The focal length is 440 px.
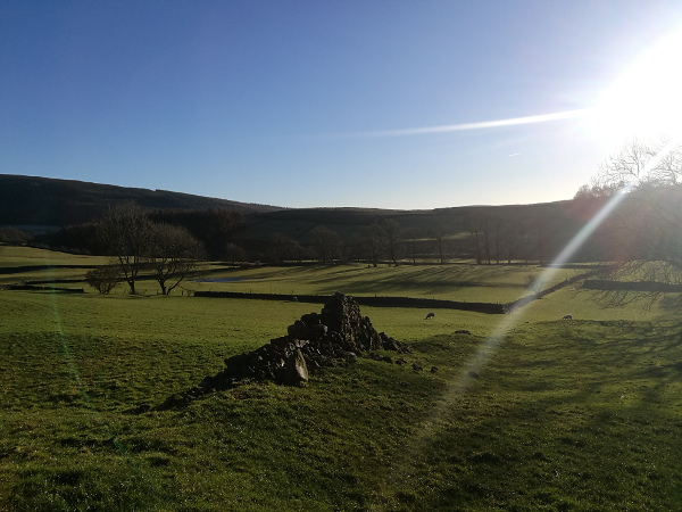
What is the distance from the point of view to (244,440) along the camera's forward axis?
451 inches

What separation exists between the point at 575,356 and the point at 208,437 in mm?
22885

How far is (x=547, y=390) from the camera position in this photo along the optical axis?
64.1 ft

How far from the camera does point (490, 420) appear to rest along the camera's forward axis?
15125 mm

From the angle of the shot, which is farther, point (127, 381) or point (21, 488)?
point (127, 381)

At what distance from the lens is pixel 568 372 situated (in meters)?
22.7

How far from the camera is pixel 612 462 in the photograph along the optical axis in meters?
12.5

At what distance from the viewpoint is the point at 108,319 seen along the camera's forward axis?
1382 inches

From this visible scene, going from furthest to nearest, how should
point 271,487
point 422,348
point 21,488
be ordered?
1. point 422,348
2. point 271,487
3. point 21,488

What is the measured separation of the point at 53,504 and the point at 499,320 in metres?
41.4

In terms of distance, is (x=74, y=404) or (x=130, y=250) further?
(x=130, y=250)

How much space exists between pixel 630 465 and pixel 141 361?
20547 millimetres

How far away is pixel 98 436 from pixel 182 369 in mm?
9440

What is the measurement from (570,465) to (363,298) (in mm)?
46299

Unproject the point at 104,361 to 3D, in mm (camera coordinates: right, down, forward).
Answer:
(-11825, 5246, 21766)

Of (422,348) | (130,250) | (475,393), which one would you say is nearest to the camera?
(475,393)

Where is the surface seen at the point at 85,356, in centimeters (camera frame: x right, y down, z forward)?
(-1319, 520, 2255)

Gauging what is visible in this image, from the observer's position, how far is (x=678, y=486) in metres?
11.3

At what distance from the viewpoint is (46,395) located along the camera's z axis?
16.6m

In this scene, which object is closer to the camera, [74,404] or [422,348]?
[74,404]

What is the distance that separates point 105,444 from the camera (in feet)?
34.5

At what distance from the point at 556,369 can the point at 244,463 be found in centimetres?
1917

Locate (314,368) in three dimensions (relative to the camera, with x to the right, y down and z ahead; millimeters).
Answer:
(-1085, 4548, 17719)
